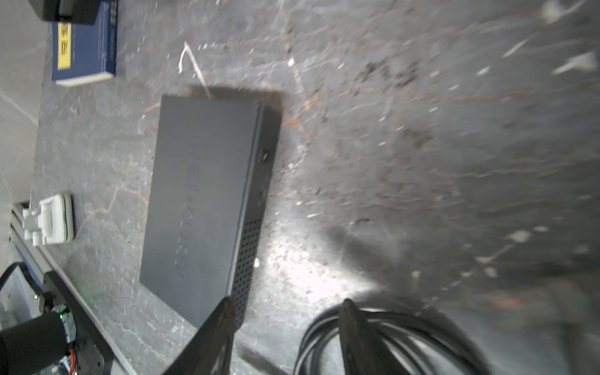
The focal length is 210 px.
[request] farther from camera: the white clip @ (52, 217) or the small round port @ (263, 155)? Reply in plain English.
[reply] The white clip is further away.
[request] How much is the distance from the white clip @ (52, 217) to the small round port @ (263, 155), in inches? Reply in plain English.
[reply] 14.1 inches
[request] Estimate the camera's range to the spot at pixel (362, 53). Measure in inches. Reply in plain English.
[reply] About 5.0 inches from the camera.
[request] From the spot at pixel (73, 330), how far is the spot at pixel (231, 130), in inches? Reply in plain English.
[reply] Approximately 14.0 inches.
[request] Okay, the spot at pixel (73, 330) versus the spot at pixel (231, 130): which one's closer to the camera? Reply in plain English.
[reply] The spot at pixel (231, 130), I think.
[request] Verify: the spot at pixel (42, 325) has smaller depth from the camera than the spot at pixel (435, 150). Return a boolean.
[reply] False
